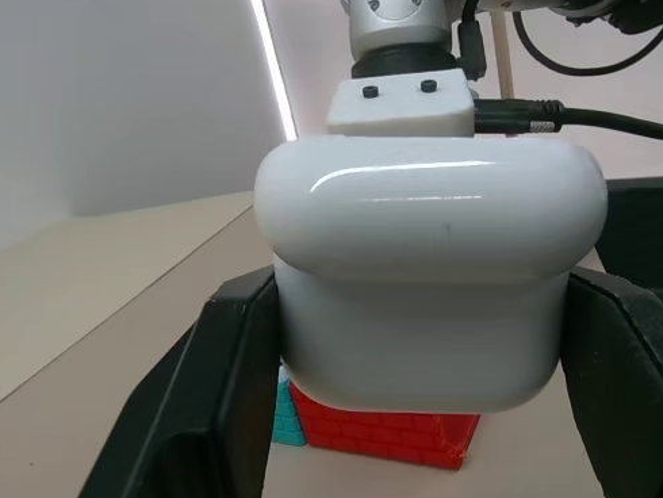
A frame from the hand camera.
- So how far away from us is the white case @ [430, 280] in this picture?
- I'd estimate 7.8 centimeters.
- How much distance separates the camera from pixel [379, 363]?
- Estimated at 8.9 centimeters.
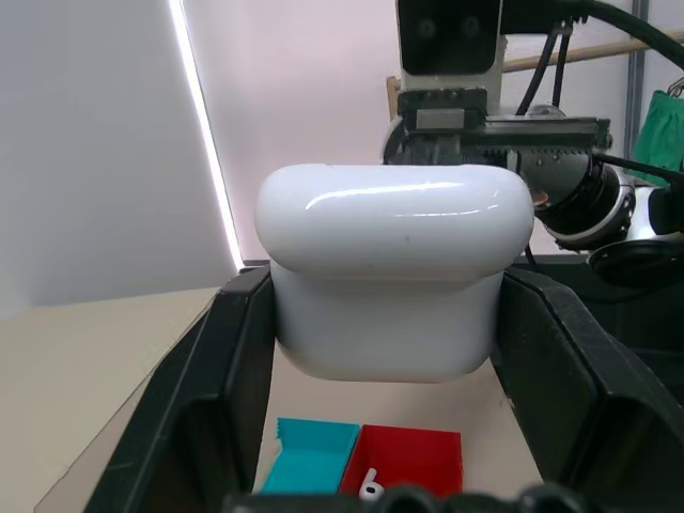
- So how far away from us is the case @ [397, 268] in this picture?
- I'd estimate 7.7 centimeters.
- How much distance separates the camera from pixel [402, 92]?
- Estimated at 16.7 centimeters.
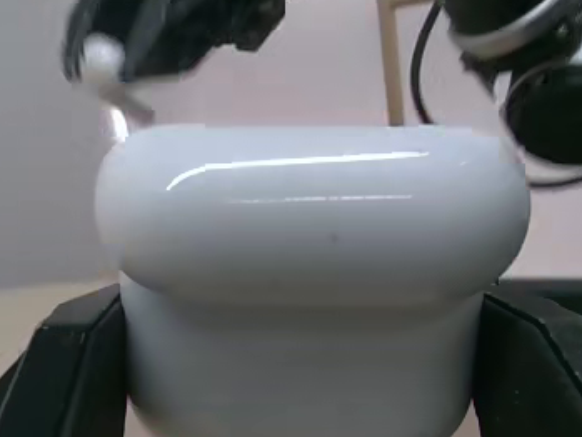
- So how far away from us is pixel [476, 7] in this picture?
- I'd estimate 30.6 centimeters.
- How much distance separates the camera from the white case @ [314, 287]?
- Estimated at 7.7 centimeters.
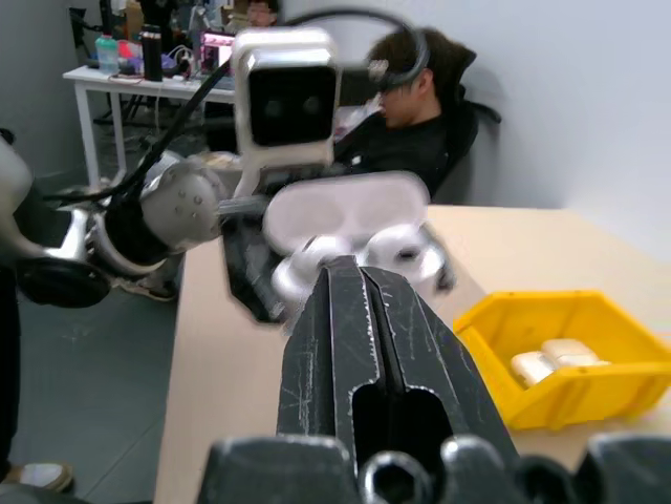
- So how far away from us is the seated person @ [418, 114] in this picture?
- I'd estimate 113.4 centimeters.
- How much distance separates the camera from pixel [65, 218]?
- Estimated at 31.1 centimeters.
